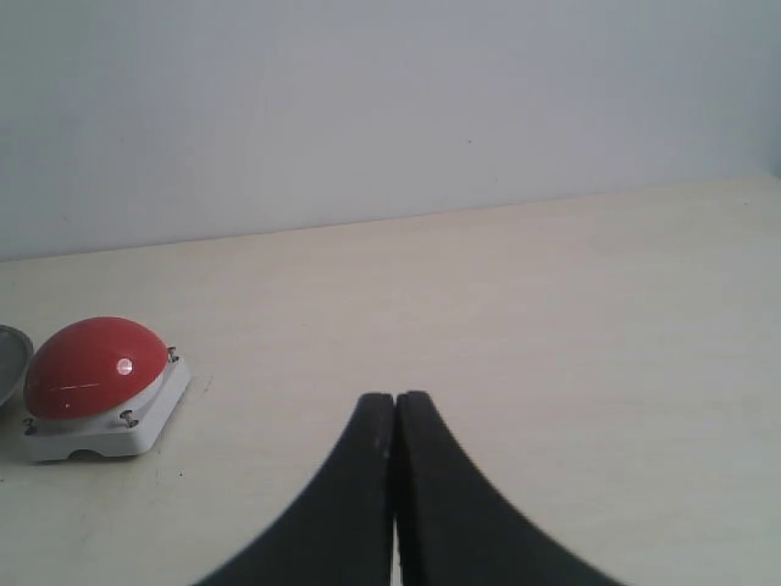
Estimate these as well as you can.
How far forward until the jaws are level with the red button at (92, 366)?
242 millimetres
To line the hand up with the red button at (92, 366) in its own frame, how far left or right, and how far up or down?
188 millimetres to the left, 119 millimetres down
